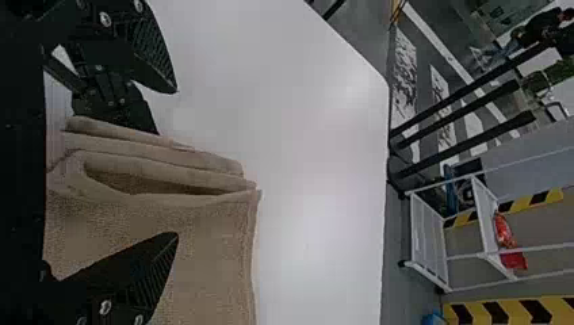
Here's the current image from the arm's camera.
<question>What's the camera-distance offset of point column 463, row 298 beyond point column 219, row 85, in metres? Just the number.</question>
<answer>1.38</answer>
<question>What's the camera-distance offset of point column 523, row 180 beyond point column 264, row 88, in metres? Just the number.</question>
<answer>1.46</answer>
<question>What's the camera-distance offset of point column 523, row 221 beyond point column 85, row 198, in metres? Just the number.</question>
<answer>1.55</answer>
